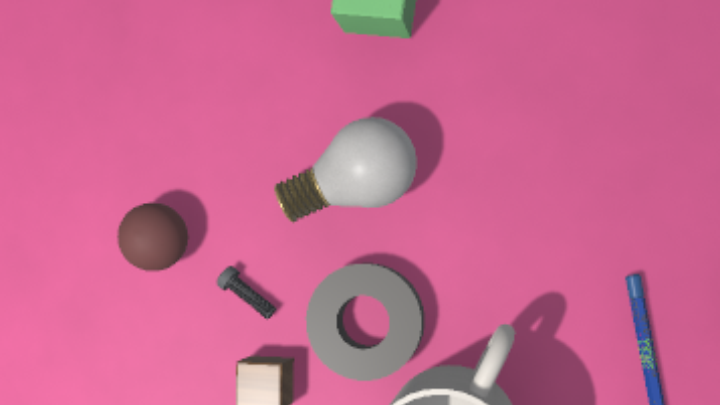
- the surface at (660, 303) → the ball near (152, 236) length: 29.7 cm
- depth of the block near (265, 383): 44.0 cm
- real distance the bulb near (353, 170) to the block near (265, 383): 13.8 cm
- depth of the bulb near (353, 170): 41.6 cm
- measured distance the bolt near (245, 293) to the pencil near (654, 385): 24.5 cm
- the bolt near (245, 293) camera depth: 46.4 cm
- Euclidean distance the surface at (309, 3) to the surface at (51, 190): 21.2 cm
- the ball near (152, 236) range from camera: 44.6 cm
